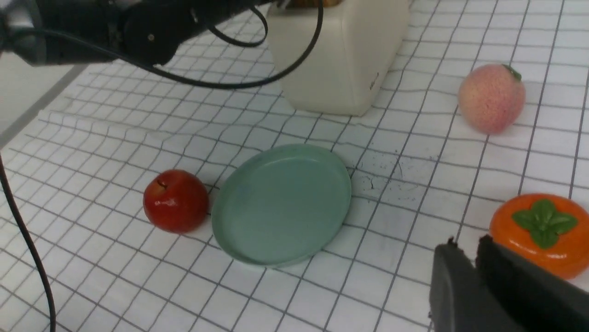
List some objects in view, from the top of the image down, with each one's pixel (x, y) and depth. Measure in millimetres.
1. pink peach: [491, 97]; 479 mm
2. red apple: [176, 201]; 528 mm
3. green plate: [285, 204]; 543 mm
4. orange persimmon: [551, 232]; 368 mm

